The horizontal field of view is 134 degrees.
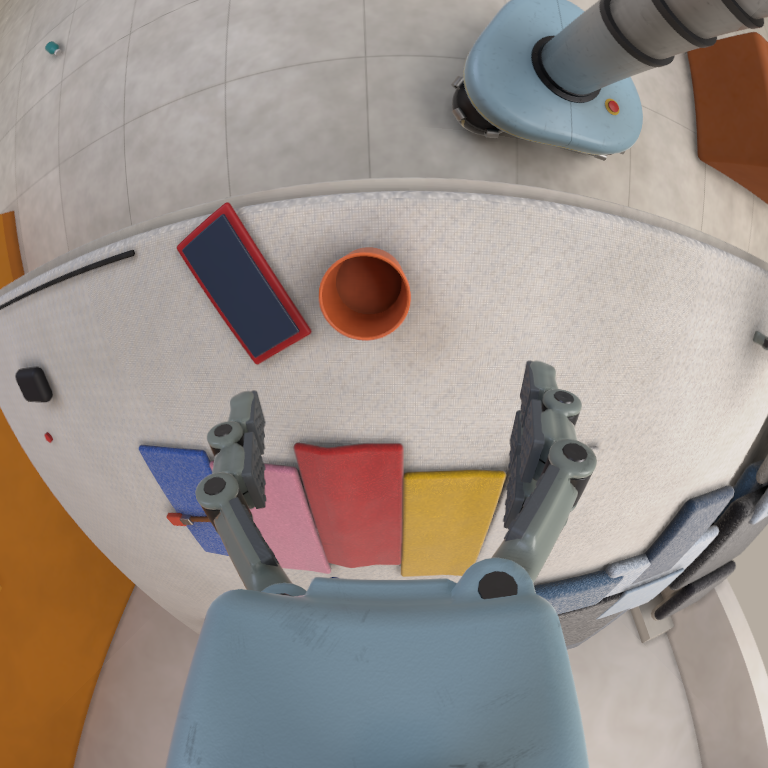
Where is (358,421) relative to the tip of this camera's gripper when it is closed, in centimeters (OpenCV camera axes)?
(-3.2, 3.4, 23.8)

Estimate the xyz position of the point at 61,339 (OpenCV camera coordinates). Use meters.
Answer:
(-0.498, -0.069, 0.329)

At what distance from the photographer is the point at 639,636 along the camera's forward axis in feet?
3.871

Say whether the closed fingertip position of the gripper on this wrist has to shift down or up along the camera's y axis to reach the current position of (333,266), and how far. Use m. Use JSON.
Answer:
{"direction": "up", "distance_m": 0.098}

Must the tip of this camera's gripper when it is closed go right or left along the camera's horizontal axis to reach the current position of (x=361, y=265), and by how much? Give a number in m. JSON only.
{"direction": "left", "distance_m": 0.022}

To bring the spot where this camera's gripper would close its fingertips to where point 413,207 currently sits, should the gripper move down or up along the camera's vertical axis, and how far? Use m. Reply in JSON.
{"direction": "up", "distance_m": 0.167}

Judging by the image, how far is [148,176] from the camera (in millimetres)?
782

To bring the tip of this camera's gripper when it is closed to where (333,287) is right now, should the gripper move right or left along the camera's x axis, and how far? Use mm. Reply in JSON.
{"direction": "left", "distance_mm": 47}

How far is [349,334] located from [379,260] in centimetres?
7.6

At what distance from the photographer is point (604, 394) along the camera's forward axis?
357 mm

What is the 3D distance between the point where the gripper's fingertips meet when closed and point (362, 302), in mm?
180

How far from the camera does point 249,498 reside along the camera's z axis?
0.339 feet

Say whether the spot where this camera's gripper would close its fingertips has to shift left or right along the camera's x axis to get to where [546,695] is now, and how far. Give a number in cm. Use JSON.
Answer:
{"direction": "right", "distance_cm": 2.2}

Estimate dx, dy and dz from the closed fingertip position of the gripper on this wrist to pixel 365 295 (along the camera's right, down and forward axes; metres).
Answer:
(-0.019, -0.092, 0.152)

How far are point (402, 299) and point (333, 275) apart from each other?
0.208 ft

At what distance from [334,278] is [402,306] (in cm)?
6.9

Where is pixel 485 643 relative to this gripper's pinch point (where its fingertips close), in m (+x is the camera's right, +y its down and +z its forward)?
(0.014, 0.031, -0.107)

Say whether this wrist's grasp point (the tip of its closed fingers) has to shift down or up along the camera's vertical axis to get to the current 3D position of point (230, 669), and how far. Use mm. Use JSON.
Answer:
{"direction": "down", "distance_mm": 36}

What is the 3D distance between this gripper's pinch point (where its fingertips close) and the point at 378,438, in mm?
257

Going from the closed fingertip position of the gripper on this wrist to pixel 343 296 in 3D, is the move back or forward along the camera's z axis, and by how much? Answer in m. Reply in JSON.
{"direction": "forward", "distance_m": 0.153}
